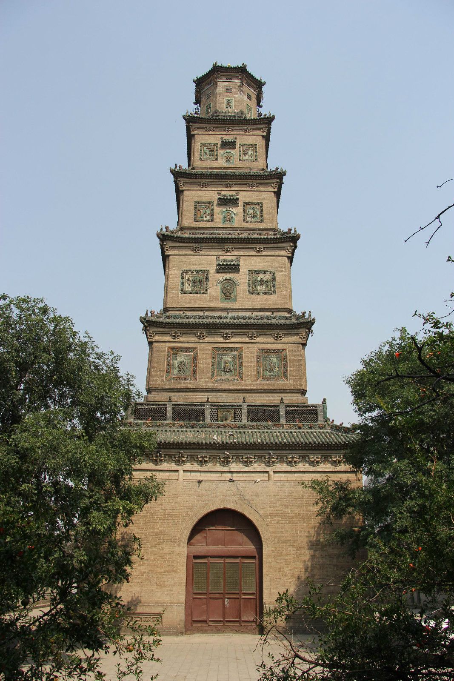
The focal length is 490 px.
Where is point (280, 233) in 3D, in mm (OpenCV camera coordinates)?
(2462, -4953, 22766)

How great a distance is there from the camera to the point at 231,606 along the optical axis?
49.9ft

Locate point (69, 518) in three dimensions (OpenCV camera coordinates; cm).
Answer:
(-347, 393, 1088)

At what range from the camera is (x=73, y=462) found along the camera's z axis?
11102 millimetres

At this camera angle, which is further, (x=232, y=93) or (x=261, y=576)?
(x=232, y=93)

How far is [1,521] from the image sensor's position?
5051 mm

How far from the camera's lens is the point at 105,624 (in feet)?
16.5

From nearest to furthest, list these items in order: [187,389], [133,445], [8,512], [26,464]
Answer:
[8,512] < [26,464] < [133,445] < [187,389]

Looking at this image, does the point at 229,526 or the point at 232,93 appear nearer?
the point at 229,526

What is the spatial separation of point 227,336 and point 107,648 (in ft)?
51.8

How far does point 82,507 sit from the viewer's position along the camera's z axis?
35.5ft

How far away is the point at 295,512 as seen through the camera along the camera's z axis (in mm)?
15641

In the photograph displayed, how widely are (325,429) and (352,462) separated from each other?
11.5 ft

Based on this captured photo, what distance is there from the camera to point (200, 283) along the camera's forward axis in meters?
21.7

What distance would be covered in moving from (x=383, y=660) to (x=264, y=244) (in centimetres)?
1956

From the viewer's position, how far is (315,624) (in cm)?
1484

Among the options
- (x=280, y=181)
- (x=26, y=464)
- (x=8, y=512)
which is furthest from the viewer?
(x=280, y=181)

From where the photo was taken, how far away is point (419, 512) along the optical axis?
33.7ft

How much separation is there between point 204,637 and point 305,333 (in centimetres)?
1133

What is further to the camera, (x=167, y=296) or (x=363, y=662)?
(x=167, y=296)

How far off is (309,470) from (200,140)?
17.9m

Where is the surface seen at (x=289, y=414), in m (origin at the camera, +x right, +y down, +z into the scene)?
(2.29, 2.69, 17.89)

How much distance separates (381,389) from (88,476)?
8.06m
